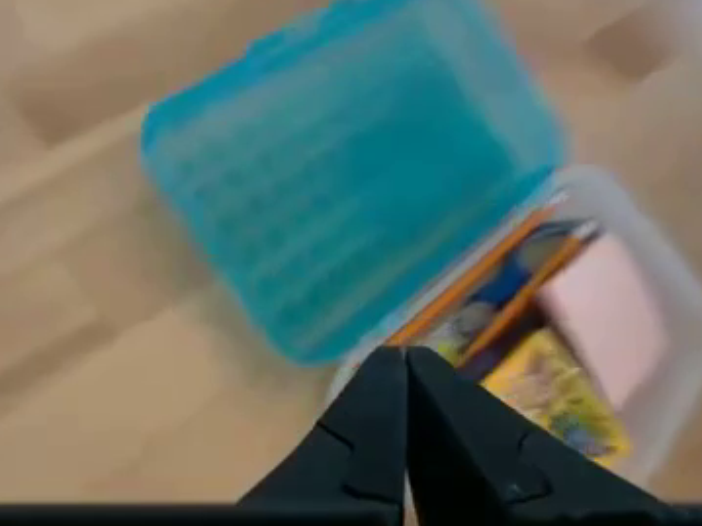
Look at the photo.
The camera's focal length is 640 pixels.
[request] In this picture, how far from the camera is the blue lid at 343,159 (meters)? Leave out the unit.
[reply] 0.337
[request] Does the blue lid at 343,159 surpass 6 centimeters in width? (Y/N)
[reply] Y
